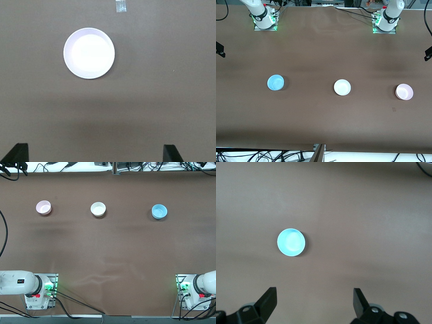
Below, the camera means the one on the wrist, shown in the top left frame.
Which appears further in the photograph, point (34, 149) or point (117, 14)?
point (34, 149)

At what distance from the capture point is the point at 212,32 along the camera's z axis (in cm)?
55.0

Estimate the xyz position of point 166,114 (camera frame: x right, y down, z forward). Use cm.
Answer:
(15.0, 8.4, 58.7)

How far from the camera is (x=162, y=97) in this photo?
1.904ft

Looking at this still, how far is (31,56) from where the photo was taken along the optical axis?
570mm

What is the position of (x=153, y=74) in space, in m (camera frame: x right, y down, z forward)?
(0.115, -0.016, 0.571)

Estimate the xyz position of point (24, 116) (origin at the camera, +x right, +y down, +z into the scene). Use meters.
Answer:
(-0.215, 0.090, 0.596)

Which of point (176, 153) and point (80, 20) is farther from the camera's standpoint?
point (80, 20)

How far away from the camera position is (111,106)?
58.7 centimetres

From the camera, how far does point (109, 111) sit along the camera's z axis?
0.59 m

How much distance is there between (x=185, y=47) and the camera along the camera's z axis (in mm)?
558

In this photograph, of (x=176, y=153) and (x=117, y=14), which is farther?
(x=117, y=14)

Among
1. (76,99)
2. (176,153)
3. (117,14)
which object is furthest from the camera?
(76,99)

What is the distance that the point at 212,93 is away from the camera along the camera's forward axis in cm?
57.6

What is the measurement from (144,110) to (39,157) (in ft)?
0.99

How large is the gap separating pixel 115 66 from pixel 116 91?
0.06m

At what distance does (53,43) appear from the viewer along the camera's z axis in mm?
564

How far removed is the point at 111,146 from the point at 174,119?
176 mm

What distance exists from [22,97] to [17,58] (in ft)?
0.33

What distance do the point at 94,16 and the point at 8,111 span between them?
0.33 m

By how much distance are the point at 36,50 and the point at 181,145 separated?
1.456 feet

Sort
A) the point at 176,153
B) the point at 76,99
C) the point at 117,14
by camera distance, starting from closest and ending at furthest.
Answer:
the point at 176,153
the point at 117,14
the point at 76,99

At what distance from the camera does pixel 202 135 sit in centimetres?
59.5
